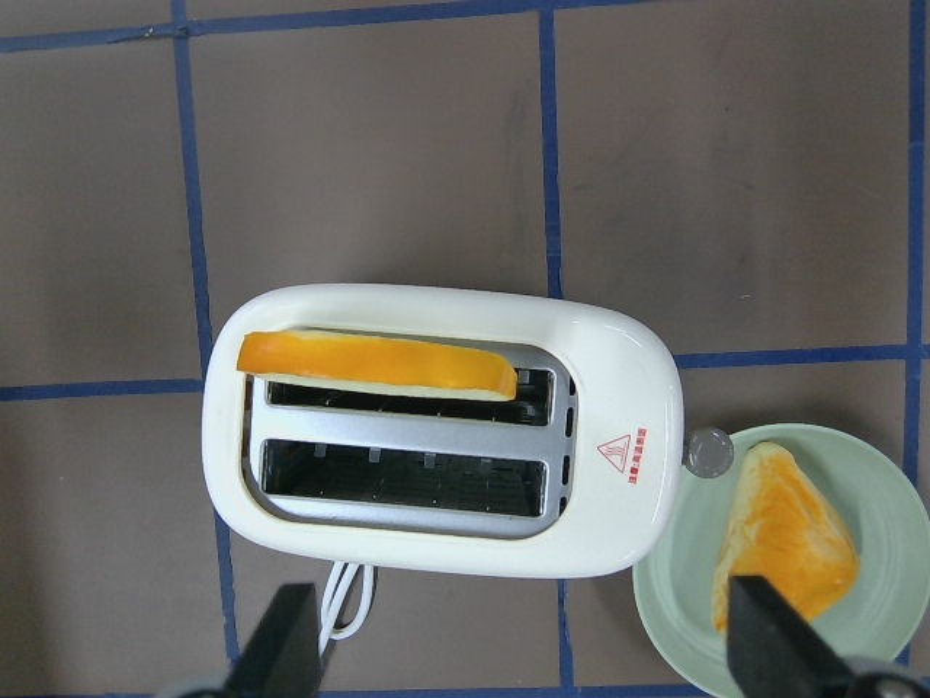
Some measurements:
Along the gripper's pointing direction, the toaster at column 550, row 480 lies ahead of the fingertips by 14.9 centimetres.
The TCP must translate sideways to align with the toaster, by 2.5 centimetres right.
